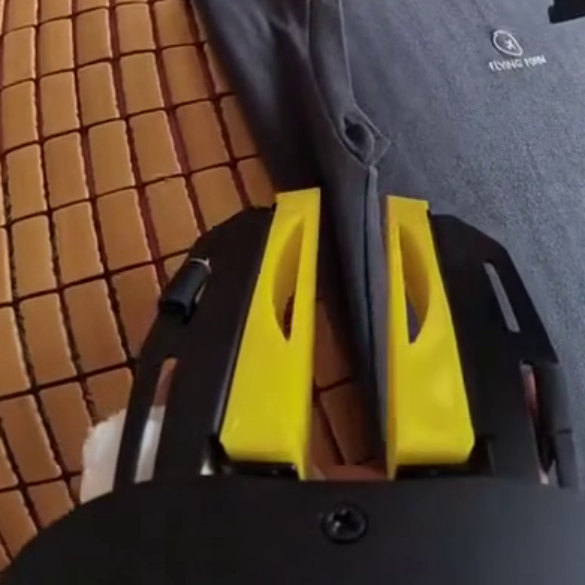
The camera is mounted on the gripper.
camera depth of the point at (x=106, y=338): 16.5 centimeters
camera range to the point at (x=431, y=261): 9.2 centimeters
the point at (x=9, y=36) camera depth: 17.3 centimeters
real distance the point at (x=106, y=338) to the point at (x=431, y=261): 13.1 centimeters
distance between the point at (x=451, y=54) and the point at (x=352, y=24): 6.5 centimeters
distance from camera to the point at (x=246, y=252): 9.9 centimeters
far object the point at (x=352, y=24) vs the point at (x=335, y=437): the point at (x=352, y=24)
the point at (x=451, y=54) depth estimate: 21.3 centimeters
